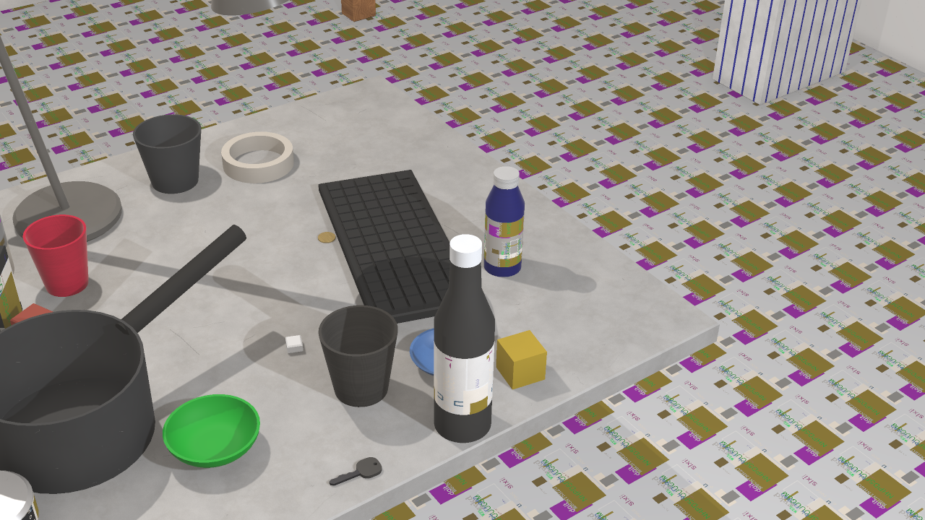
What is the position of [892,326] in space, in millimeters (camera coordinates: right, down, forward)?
(992, 152, 2663)

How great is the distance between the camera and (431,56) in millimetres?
3730

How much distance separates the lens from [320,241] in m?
1.466

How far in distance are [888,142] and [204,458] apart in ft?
8.815

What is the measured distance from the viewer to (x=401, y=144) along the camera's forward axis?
166.2cm

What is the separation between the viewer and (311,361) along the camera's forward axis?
1.284m

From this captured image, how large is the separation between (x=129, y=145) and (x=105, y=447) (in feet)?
7.497

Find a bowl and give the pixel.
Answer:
(211, 430)

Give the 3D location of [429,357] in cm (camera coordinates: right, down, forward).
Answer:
(-3.7, 10.8, 128.6)

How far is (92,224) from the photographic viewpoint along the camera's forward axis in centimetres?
145.9

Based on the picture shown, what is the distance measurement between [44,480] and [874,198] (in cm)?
251.9

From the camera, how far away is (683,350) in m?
1.331

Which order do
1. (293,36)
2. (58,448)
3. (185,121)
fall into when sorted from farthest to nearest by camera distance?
(293,36)
(185,121)
(58,448)

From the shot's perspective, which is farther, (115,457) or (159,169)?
(159,169)

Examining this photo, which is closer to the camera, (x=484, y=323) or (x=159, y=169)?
(x=484, y=323)

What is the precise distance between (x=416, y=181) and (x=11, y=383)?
0.589 meters

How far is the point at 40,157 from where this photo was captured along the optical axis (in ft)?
4.734

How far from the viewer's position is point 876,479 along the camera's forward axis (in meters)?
2.281

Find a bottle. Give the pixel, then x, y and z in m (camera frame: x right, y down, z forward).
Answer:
(504, 224), at (0.049, -0.041, 1.366)
